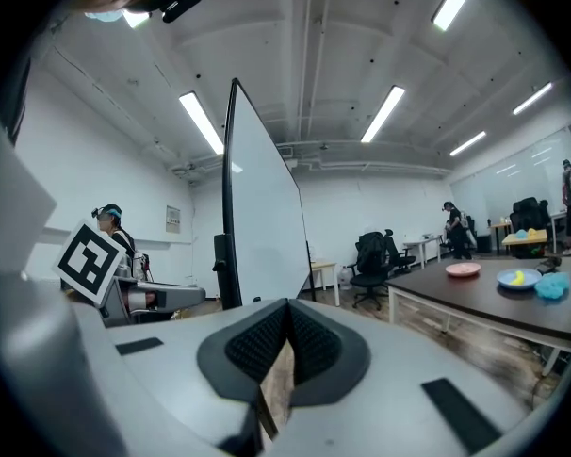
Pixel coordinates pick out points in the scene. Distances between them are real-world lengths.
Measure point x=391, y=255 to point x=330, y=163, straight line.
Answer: 2.53 meters
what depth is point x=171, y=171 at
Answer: 2.51 meters
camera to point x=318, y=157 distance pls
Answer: 2.87 meters
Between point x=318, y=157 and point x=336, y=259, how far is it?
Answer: 2.32 meters
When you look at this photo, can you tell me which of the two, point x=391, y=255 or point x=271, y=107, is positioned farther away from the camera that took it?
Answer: point x=391, y=255
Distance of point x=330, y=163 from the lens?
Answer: 2.85 meters
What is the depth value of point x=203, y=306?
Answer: 2.56 meters
